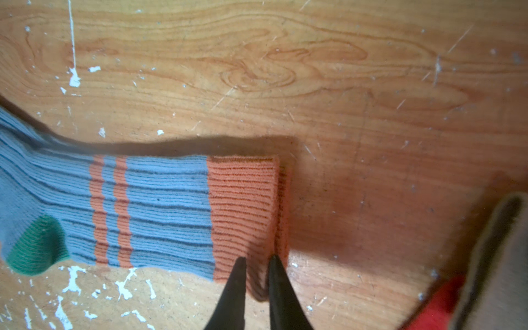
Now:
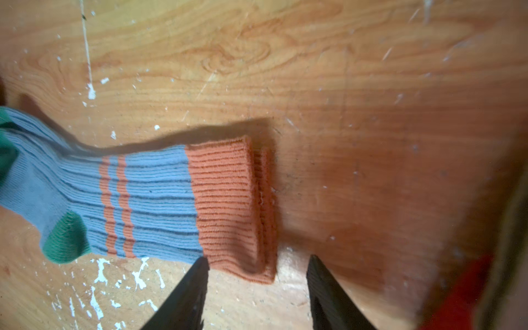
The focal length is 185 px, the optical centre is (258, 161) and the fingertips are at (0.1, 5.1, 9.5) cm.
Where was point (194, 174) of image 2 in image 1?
[213, 186]
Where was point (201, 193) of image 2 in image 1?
[219, 206]
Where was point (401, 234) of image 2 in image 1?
[393, 257]
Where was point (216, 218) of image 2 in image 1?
[231, 233]
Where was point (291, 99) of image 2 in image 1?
[311, 129]
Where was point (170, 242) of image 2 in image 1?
[180, 253]
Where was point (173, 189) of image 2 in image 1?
[186, 199]
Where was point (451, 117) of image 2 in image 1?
[443, 166]
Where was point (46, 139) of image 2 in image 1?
[6, 126]
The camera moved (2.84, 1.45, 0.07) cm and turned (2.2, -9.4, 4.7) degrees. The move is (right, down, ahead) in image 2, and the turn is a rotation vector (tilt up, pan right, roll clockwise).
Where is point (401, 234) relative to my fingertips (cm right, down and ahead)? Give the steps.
In image 1: (393, 257)
Lens distortion: small
Without the rotation = (393, 257) rotated by (-2.2, 9.4, -4.7) degrees = (460, 268)
Shift in x = 460 - 401 = 59 px
Pixels from centre = 460 - 258 = 202 px
Depth = (focal length * move right - pixels from centre * move ahead) / shift = (185 * 2.84 - 202 * 0.07) / 59 = (525.4 - 14.14) / 59 = 511.26 / 59 = 8.7 cm
Right of the camera ≈ 6.7 cm
Down from the camera ≈ 3.2 cm
Offset = (right, down, depth) - fingertips = (6.7, 3.2, 8.7) - (0.1, 5.1, 9.5) = (6.6, -1.9, -0.8) cm
Would the fingertips close on that exact spot? no
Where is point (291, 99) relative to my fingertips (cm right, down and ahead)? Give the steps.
In image 1: (311, 129)
Lens distortion: small
Without the rotation = (311, 129) rotated by (-2.2, 9.4, -4.7) degrees = (343, 129)
Shift in x = 343 - 291 = 52 px
Pixels from centre = 343 - 258 = 85 px
Depth = (focal length * move right - pixels from centre * move ahead) / shift = (185 * 2.84 - 85 * 0.07) / 52 = (525.4 - 5.95) / 52 = 519.45 / 52 = 10.0 cm
Right of the camera ≈ 1.8 cm
Down from the camera ≈ -3.1 cm
Offset = (right, down, depth) - fingertips = (1.8, -3.1, 10.0) - (0.1, 5.1, 9.5) = (1.7, -8.2, 0.5) cm
Would the fingertips close on that exact spot? no
